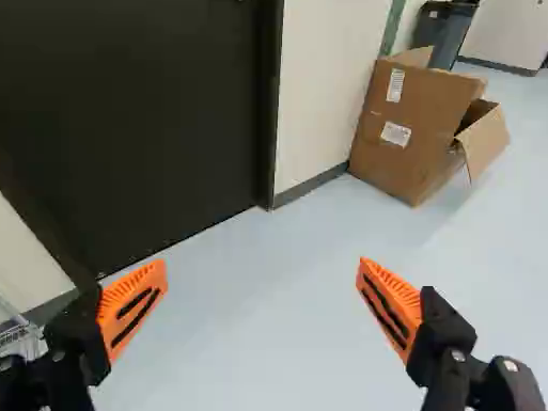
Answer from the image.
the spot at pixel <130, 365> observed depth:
773 mm
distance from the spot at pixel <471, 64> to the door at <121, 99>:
5642 mm
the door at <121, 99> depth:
753 mm
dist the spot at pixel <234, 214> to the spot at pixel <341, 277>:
607 mm
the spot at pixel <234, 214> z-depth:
1335 mm
